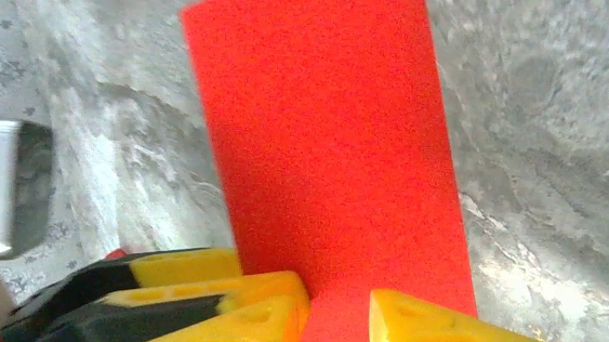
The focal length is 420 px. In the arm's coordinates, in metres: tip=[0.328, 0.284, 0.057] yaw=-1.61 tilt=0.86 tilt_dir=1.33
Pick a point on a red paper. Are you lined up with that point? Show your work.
Red paper: pixel (315, 70)
Where the gripper would land if lowered straight down: (440, 249)
Offset right in the image ≈ -0.042 m
Offset up in the image ≈ 0.047 m
Image right, in the arm's axes = (cos(yaw), sin(yaw)) = (cos(-1.61), sin(-1.61)) = (-0.039, -0.999)
Image up, in the arm's axes = (-sin(yaw), cos(yaw)) = (0.999, -0.039)
Move = offset right * image right + offset up * image up = -0.042 * (-0.039, -0.999) + 0.047 * (0.999, -0.039) = (0.049, 0.040) m
Target = tip + move = (0.328, 0.284) + (0.049, 0.040) = (0.377, 0.324) m
Length of the move = sqrt(0.049^2 + 0.040^2) = 0.063 m
Lined up (within 0.02 m)? 0.063 >= 0.02, so no
